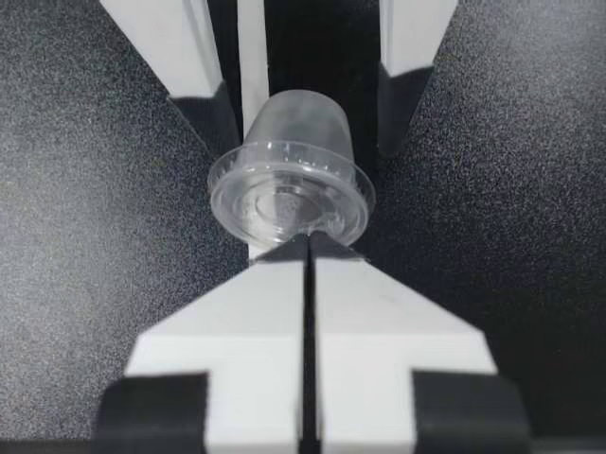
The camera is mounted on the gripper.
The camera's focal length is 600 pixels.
Q: What is the distance between the camera and pixel (76,72)? A rough figure will do.
A: 200 millimeters
Q: What is the distance between the camera and pixel (80,125)? A rough figure will do.
A: 197 millimeters
Q: What is the distance between the camera and pixel (69,355)? A rough figure will do.
A: 184 millimeters
Q: What is the distance between the camera and pixel (452,41)? A rough figure will do.
A: 196 millimeters
Q: What is the distance between the camera and pixel (408,231)? A rough figure will do.
A: 186 millimeters
